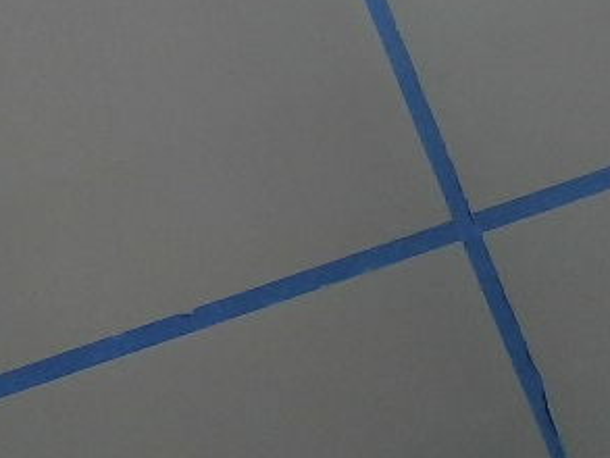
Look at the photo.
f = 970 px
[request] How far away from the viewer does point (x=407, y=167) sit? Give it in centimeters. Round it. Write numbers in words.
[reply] Forty-five centimetres.
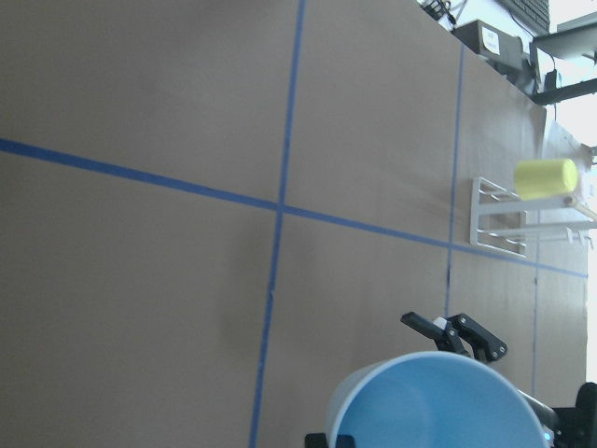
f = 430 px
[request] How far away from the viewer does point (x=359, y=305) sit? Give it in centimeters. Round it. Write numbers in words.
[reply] Sixty-two centimetres.
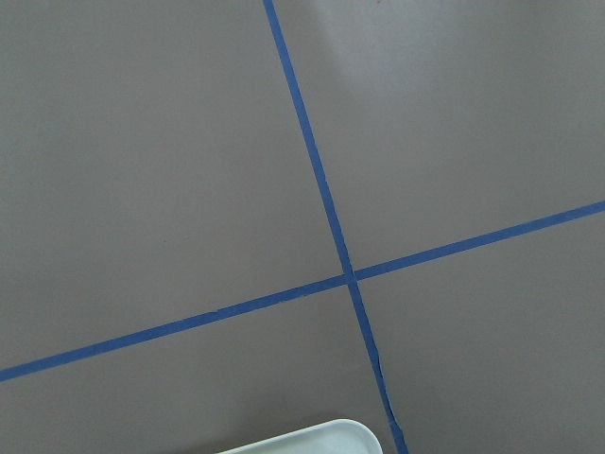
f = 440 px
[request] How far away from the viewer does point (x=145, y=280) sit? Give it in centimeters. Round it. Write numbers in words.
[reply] Forty-two centimetres.
